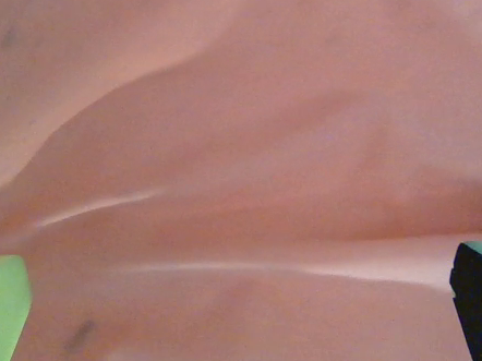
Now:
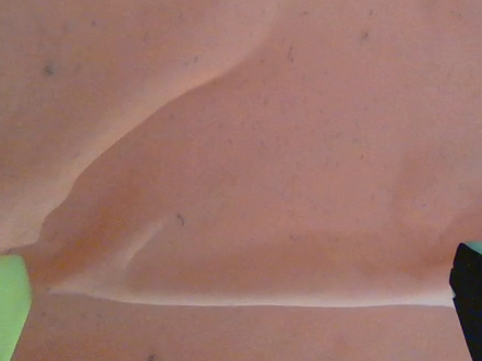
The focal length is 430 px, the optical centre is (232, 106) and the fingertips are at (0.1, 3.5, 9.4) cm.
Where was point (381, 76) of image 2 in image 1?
[345, 77]
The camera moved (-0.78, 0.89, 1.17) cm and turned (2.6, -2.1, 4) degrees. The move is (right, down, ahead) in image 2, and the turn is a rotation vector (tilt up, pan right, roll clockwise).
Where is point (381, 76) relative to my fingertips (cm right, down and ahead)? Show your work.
Match in image 1: (345, 77)
Lens distortion: small
With the camera's turn undone = (345, 77) rotated by (-2.6, 2.1, -4) degrees = (360, 88)
Shift in x = 360 - 381 = -21 px
Pixels from centre = 360 - 232 = 128 px
Depth = (focal length * move right - pixels from centre * move ahead) / shift = (430 * (-0.78) - 128 * 1.17) / (-21) = (-335.4 - 149.76) / (-21) = -485.16 / (-21) = 23.1 cm
Right of the camera = (x - centre x) * depth / focal length = (381 - 232) * 23.1 / 430 = 8.0 cm
Down from the camera = (y - centre y) * depth / focal length = (76 - 106) * 23.1 / 430 = -1.6 cm
Offset = (right, down, depth) - fingertips = (8.0, -1.6, 23.1) - (0.1, 3.5, 9.4) = (7.9, -5.1, 13.7) cm
Between the fingers? no
